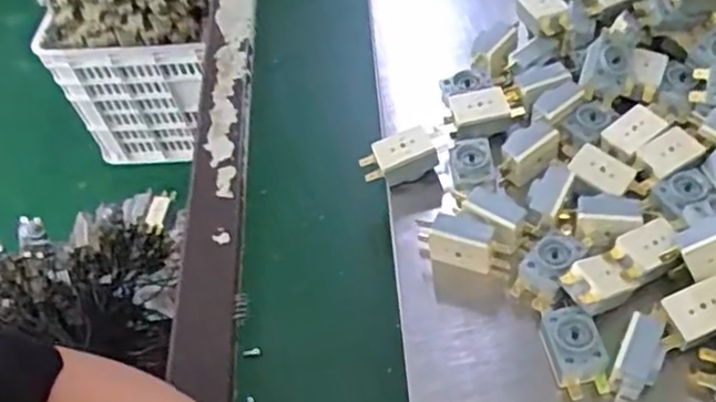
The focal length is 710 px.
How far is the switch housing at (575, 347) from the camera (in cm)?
38.1
